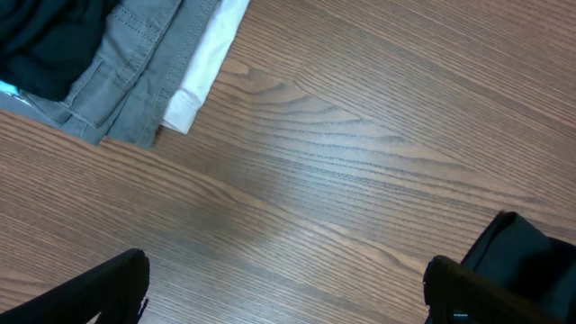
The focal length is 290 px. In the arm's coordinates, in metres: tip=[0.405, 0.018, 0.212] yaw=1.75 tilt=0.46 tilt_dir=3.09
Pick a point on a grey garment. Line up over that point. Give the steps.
Grey garment: at (114, 104)
Going straight down, the gripper lands at: (265, 192)
Offset right in the picture: about -0.126 m
Offset up in the picture: about 0.079 m
Picture right, in the arm's axes = (cos(yaw), sin(yaw)) = (cos(1.75), sin(1.75)) = (-0.178, 0.984)
Picture up, in the arm's axes = (-sin(yaw), cos(yaw)) = (-0.984, -0.178)
Move = offset right * picture right + offset up * picture up = -0.126 * (-0.178, 0.984) + 0.079 * (-0.984, -0.178) = (-0.055, -0.138) m
Goal = tip + move = (0.405, 0.018) + (-0.055, -0.138) = (0.350, -0.120) m
Distance to move = sqrt((-0.055)^2 + (-0.138)^2) = 0.149 m
Lined up before the move (within 0.02 m)? 0.149 >= 0.02, so no
